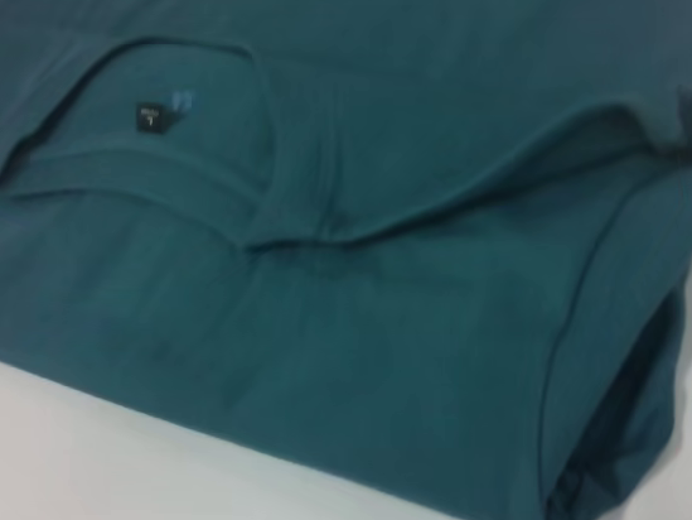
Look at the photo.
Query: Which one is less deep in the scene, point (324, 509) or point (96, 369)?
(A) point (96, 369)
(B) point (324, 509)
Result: (B) point (324, 509)
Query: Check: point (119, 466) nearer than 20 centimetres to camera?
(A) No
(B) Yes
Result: (A) No
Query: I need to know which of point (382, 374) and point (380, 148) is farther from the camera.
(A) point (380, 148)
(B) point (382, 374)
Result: (A) point (380, 148)
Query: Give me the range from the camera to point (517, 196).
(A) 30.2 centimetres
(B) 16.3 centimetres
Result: (A) 30.2 centimetres
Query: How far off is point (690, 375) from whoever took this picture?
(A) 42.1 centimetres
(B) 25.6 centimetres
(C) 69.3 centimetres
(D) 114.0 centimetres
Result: (B) 25.6 centimetres
